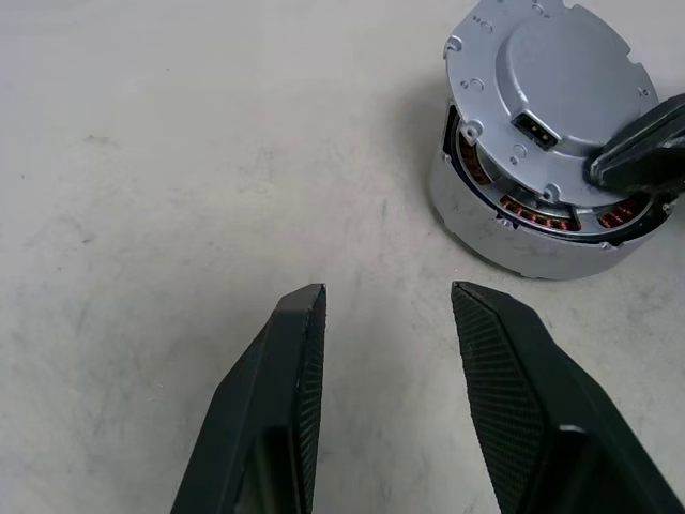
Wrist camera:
Taking point [438, 467] as the reference, the lid at pixel [556, 80] is farther away by 2.3 cm.
The distance from the camera to point [416, 396] is 12.6 cm.
Point [153, 258] appears at a camera distance of 14.7 cm.
The depth of point [412, 196] exceeds that of point [431, 485] by 5.3 cm.
The depth of point [642, 206] is 13.8 cm.
Point [456, 254] is at a depth of 15.4 cm.
